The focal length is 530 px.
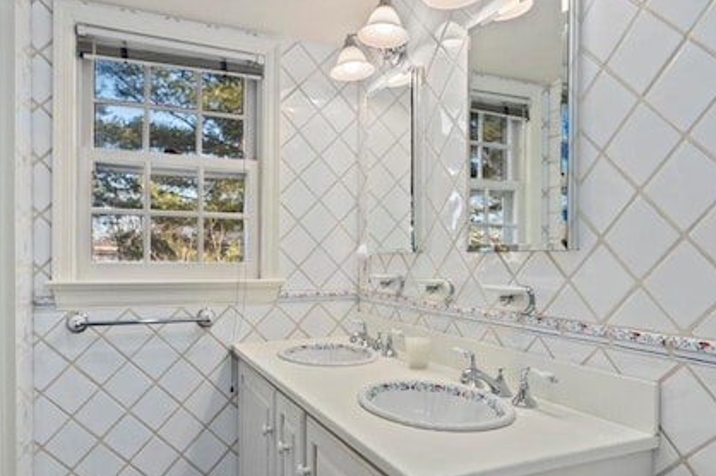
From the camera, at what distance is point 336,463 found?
127 cm

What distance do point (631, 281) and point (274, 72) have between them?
5.79 ft

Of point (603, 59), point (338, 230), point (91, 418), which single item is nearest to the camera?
point (603, 59)

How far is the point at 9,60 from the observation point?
1622 millimetres

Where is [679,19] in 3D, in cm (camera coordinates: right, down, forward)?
(69, -47, 118)

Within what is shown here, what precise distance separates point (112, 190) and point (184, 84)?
563 mm

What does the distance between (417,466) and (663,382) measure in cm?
60

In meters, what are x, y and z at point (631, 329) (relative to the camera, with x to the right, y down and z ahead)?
(0.64, 0.22, 1.24)

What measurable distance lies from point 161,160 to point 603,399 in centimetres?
190

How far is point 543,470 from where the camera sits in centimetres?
105

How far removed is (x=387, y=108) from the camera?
91.5 inches

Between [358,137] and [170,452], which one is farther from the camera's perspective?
[358,137]

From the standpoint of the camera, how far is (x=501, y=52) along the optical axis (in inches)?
66.0

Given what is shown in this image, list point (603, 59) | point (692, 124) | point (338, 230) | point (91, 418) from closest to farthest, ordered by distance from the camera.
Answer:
point (692, 124), point (603, 59), point (91, 418), point (338, 230)

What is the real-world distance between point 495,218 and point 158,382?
150 cm

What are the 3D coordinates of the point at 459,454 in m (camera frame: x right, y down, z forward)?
(0.20, 0.44, 1.05)

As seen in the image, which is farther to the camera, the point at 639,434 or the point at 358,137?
the point at 358,137

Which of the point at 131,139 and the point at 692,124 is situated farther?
the point at 131,139

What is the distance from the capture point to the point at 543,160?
149cm

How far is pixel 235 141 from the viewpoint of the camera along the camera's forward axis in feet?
8.03

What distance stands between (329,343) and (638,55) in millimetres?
1560

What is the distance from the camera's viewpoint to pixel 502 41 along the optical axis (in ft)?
5.48

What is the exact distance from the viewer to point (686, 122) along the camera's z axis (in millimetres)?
1152
